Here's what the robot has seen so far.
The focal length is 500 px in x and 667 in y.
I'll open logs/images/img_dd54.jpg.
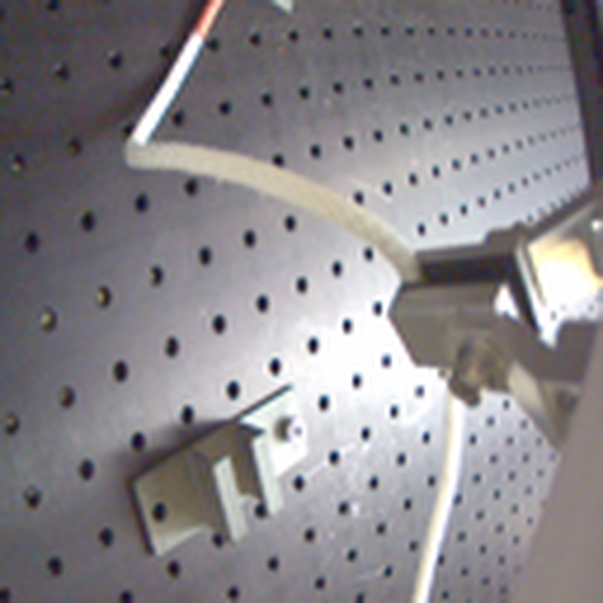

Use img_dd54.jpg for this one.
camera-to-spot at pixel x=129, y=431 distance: 19.8cm.
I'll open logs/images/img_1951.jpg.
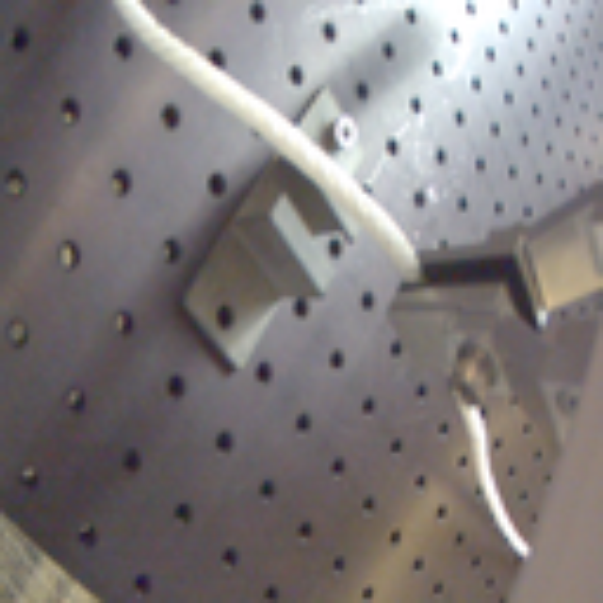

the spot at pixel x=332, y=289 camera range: 20.0cm.
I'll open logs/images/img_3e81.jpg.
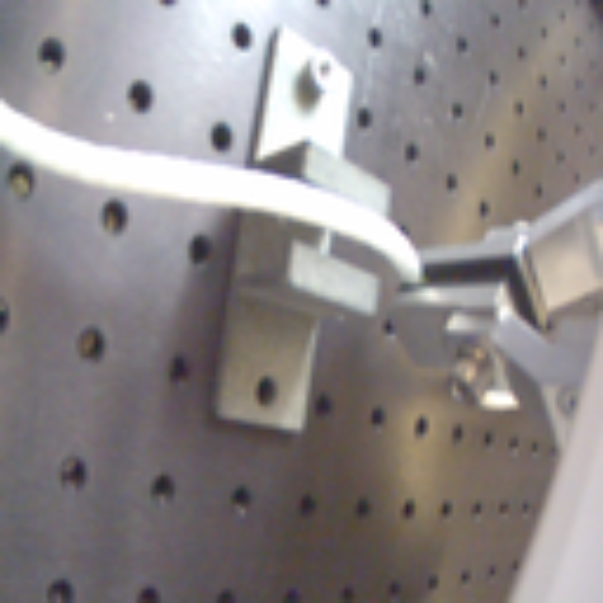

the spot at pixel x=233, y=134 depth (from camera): 13.4cm.
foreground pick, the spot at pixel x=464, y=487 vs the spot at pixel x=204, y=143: The spot at pixel x=204, y=143.
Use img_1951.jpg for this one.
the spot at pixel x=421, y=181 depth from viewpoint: 22.9cm.
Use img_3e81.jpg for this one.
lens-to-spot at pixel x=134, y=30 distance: 11.5cm.
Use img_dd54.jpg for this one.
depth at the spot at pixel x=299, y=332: 24.9cm.
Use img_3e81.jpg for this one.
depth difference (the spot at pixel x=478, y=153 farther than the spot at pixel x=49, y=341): 9.7cm.
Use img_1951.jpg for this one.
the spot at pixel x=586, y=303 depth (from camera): 33.2cm.
